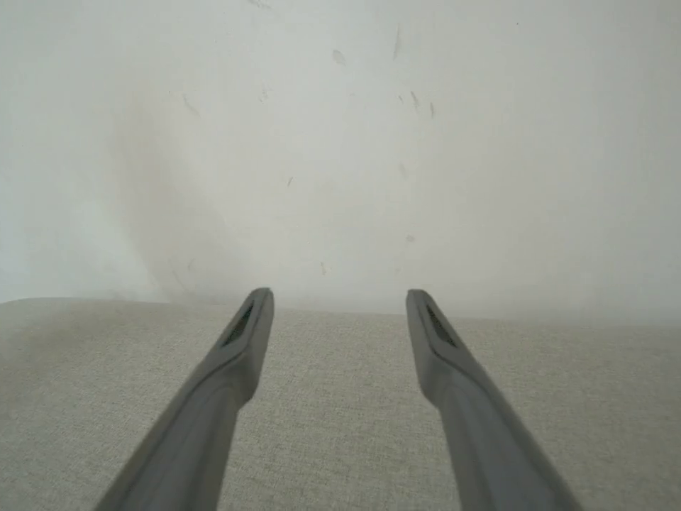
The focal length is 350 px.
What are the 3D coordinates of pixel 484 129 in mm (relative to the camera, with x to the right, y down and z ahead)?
(149, -131, 364)

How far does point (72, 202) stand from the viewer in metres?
0.570

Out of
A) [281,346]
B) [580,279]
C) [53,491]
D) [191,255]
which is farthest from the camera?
[191,255]

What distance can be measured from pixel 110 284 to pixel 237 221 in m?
0.332

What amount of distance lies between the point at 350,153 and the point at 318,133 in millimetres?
44

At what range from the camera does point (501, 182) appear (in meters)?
0.384

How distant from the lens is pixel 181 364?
31.2 centimetres

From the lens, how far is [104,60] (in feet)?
1.442

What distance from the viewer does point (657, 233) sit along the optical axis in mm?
366

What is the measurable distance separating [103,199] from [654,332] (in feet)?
2.364

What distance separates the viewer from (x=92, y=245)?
60.6 centimetres

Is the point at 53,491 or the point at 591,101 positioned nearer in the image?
the point at 53,491

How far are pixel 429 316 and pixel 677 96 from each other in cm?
39.3

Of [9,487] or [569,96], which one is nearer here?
[9,487]

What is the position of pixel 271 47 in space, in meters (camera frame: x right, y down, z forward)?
(-0.077, -0.229, 0.381)

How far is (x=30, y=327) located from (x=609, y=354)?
61.8 centimetres

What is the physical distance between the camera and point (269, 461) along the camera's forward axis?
21.4 centimetres

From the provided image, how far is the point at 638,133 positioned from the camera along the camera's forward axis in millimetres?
330

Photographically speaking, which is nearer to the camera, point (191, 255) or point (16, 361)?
point (16, 361)

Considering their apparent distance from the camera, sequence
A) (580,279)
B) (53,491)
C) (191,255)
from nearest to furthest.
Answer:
1. (53,491)
2. (580,279)
3. (191,255)

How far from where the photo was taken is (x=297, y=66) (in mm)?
383

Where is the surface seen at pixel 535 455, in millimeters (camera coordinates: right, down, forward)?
(31, 32, 56)

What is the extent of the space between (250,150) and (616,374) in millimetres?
434
